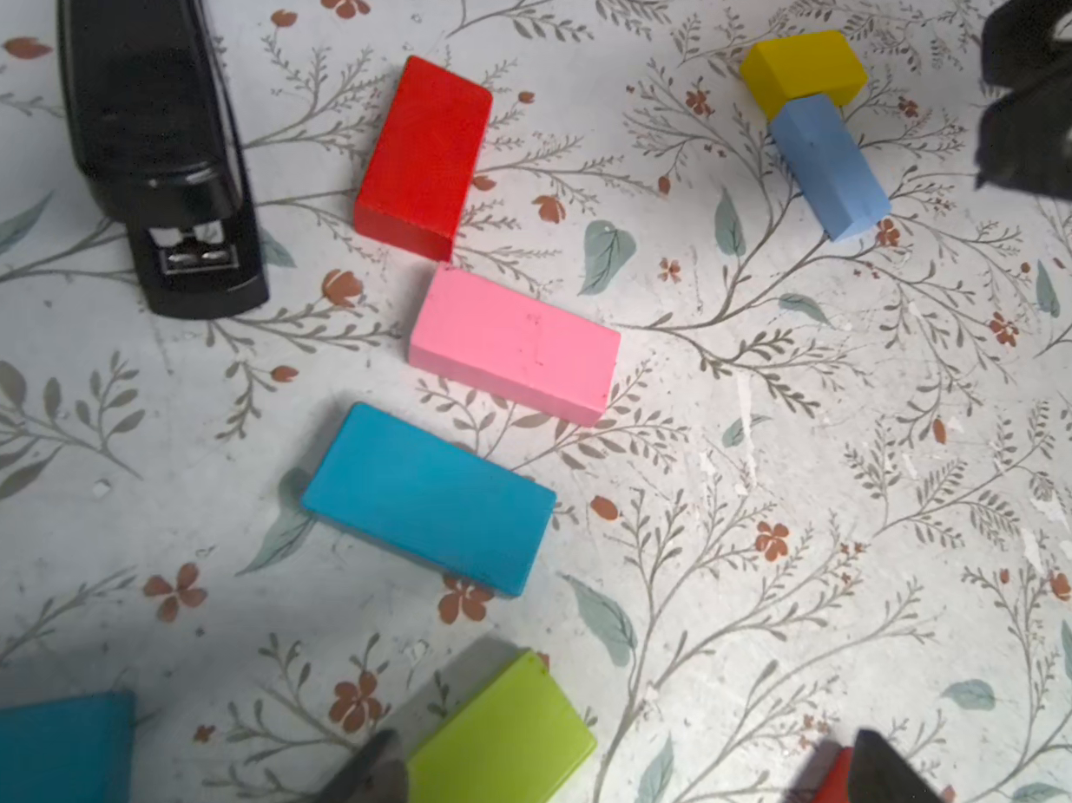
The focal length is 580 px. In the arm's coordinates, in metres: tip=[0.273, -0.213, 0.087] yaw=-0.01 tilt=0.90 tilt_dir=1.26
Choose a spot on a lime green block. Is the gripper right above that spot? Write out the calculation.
Lime green block: at (507, 750)
Spot straight below the gripper: (542, 732)
Gap right in the picture ≈ -0.008 m
Gap up in the picture ≈ -0.004 m
Picture right, in the arm's axes = (cos(yaw), sin(yaw)) = (cos(-0.01), sin(-0.01)) = (1.000, -0.010)
Picture up, in the arm's axes = (-sin(yaw), cos(yaw)) = (0.010, 1.000)
Move = gap right × picture right + gap up × picture up = -0.008 × (1.000, -0.010) + (-0.004) × (0.010, 1.000) = (-0.008, -0.004) m
New position = tip + move = (0.273, -0.213) + (-0.008, -0.004) = (0.265, -0.217) m
Length of the move = √((-0.008)² + (-0.004)²) = 0.009 m
Lined up (within 0.02 m)? 0.009 < 0.02, so yes
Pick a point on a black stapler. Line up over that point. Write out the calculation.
Black stapler: at (154, 133)
Spot straight below the gripper: (542, 732)
Gap right in the picture ≈ -0.099 m
Gap up in the picture ≈ 0.114 m
Picture right, in the arm's axes = (cos(yaw), sin(yaw)) = (cos(-0.01), sin(-0.01)) = (1.000, -0.010)
Picture up, in the arm's axes = (-sin(yaw), cos(yaw)) = (0.010, 1.000)
Move = gap right × picture right + gap up × picture up = -0.099 × (1.000, -0.010) + 0.114 × (0.010, 1.000) = (-0.098, 0.115) m
New position = tip + move = (0.273, -0.213) + (-0.098, 0.115) = (0.175, -0.098) m
Length of the move = √((-0.098)² + 0.115²) = 0.151 m
Lined up before the move (within 0.02 m)? 0.151 ≥ 0.02, so no
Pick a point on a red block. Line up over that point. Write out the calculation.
Red block: at (409, 208)
Spot straight below the gripper: (542, 732)
Gap right in the picture ≈ -0.048 m
Gap up in the picture ≈ 0.136 m
Picture right, in the arm's axes = (cos(yaw), sin(yaw)) = (cos(-0.01), sin(-0.01)) = (1.000, -0.010)
Picture up, in the arm's axes = (-sin(yaw), cos(yaw)) = (0.010, 1.000)
Move = gap right × picture right + gap up × picture up = -0.048 × (1.000, -0.010) + 0.136 × (0.010, 1.000) = (-0.047, 0.136) m
New position = tip + move = (0.273, -0.213) + (-0.047, 0.136) = (0.226, -0.077) m
Length of the move = √((-0.047)² + 0.136²) = 0.144 m
Lined up before the move (within 0.02 m)? 0.144 ≥ 0.02, so no
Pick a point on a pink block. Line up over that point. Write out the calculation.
Pink block: at (489, 338)
Spot straight below the gripper: (542, 732)
Gap right in the picture ≈ -0.021 m
Gap up in the picture ≈ 0.100 m
Picture right, in the arm's axes = (cos(yaw), sin(yaw)) = (cos(-0.01), sin(-0.01)) = (1.000, -0.010)
Picture up, in the arm's axes = (-sin(yaw), cos(yaw)) = (0.010, 1.000)
Move = gap right × picture right + gap up × picture up = -0.021 × (1.000, -0.010) + 0.100 × (0.010, 1.000) = (-0.020, 0.100) m
New position = tip + move = (0.273, -0.213) + (-0.020, 0.100) = (0.253, -0.113) m
Length of the move = √((-0.020)² + 0.100²) = 0.102 m
Lined up before the move (within 0.02 m)? 0.102 ≥ 0.02, so no
